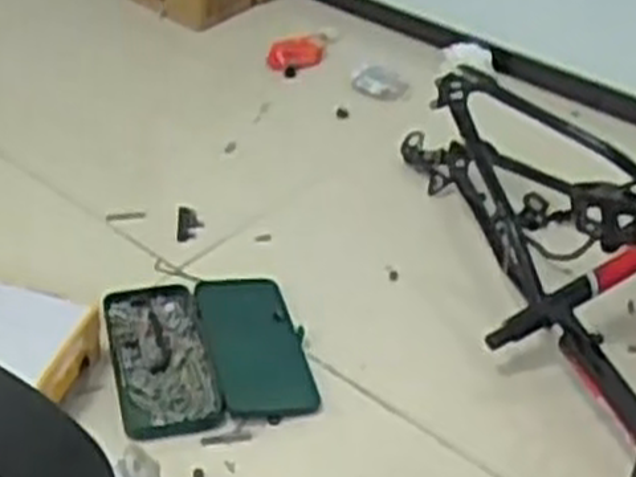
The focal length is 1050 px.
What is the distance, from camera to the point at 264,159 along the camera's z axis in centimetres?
170.6

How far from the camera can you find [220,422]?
4.131 feet

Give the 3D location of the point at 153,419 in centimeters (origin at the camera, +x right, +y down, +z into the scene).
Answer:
(-19.4, 21.4, 122.8)

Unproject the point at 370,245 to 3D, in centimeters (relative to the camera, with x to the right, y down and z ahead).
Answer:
(7.4, 1.0, 153.0)

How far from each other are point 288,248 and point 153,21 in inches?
26.42

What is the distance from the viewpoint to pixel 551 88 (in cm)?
178.8

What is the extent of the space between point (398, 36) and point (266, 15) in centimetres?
26.7

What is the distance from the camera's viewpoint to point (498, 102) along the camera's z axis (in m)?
1.52

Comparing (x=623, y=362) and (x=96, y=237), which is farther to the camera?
(x=96, y=237)

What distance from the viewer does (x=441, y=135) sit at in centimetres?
167.9

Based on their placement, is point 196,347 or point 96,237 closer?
point 196,347

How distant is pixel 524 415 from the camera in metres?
1.42

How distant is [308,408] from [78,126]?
653mm

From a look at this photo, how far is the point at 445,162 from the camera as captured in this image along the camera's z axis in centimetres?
170.2

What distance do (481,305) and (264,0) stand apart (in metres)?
0.84

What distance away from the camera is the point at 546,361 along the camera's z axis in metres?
1.41

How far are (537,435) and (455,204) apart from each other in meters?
0.37

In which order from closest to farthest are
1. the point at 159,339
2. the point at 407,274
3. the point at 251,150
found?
the point at 159,339 < the point at 407,274 < the point at 251,150

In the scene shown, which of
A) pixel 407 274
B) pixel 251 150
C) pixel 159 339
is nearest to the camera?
pixel 159 339

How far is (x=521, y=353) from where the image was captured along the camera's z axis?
1.37 m

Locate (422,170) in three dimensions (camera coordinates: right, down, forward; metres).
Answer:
(0.164, -0.109, 1.696)

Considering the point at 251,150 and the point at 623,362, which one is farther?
the point at 251,150

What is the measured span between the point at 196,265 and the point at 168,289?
0.07 meters
